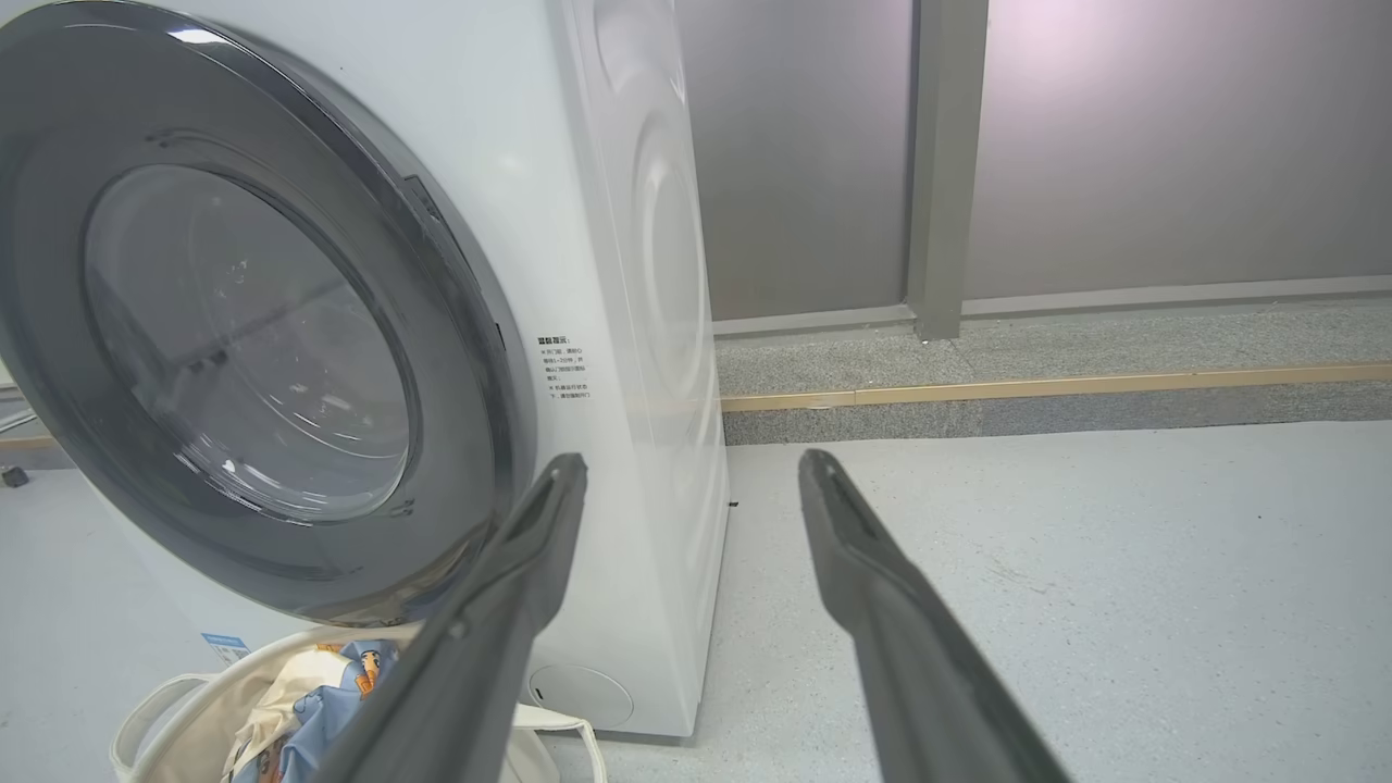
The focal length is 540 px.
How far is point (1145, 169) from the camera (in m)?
1.13
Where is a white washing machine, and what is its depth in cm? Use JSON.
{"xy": [631, 271], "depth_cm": 43.3}
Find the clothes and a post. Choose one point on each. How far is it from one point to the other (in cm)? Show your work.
Clothes: pixel (325, 695), depth ≈ 44.9 cm
Post: pixel (947, 162), depth ≈ 111.3 cm
Difference in the image plane ≈ 112.3 cm
Depth difference = 111.3 - 44.9 = 66.4 cm
Straight-line distance = √(difference in the image plane² + depth difference²) = √(112.3² + 66.4²) = 130.5 cm
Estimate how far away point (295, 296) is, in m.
0.44
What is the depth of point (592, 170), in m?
0.36
